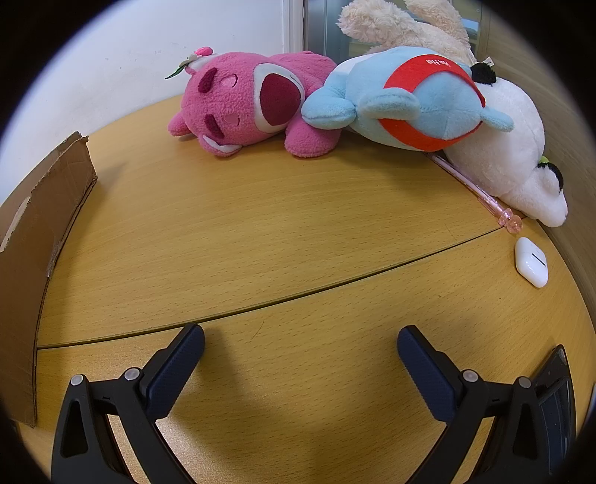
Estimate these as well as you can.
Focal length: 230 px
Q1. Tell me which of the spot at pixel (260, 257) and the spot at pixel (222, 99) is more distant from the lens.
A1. I think the spot at pixel (222, 99).

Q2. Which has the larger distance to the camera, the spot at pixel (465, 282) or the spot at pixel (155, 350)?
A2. The spot at pixel (465, 282) is the more distant one.

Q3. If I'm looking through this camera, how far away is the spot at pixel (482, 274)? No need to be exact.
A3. 5 in, roughly.

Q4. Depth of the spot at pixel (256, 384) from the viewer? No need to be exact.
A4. It's roughly 4 in from the lens.

